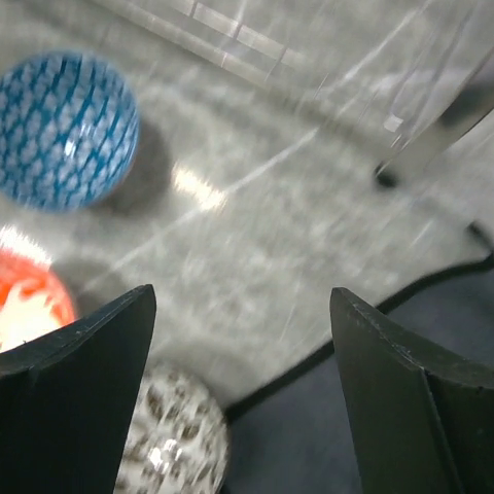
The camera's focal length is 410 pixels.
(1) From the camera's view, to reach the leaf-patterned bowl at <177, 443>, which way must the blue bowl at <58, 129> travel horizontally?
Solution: right
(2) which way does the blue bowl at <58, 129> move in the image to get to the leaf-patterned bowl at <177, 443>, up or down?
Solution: down
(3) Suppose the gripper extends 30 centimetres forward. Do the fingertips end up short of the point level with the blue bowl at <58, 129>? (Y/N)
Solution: N
